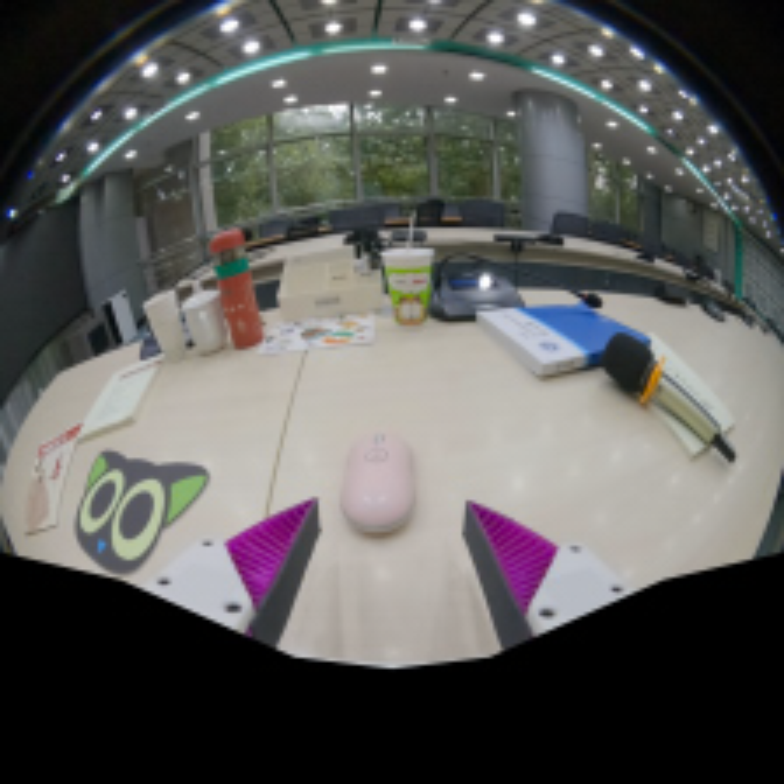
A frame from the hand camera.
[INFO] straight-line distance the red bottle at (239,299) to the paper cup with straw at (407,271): 295 millimetres
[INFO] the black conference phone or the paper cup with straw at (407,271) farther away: the black conference phone
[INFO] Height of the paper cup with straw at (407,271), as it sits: 131 millimetres
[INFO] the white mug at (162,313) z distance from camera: 451 millimetres
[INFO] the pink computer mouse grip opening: 53 millimetres
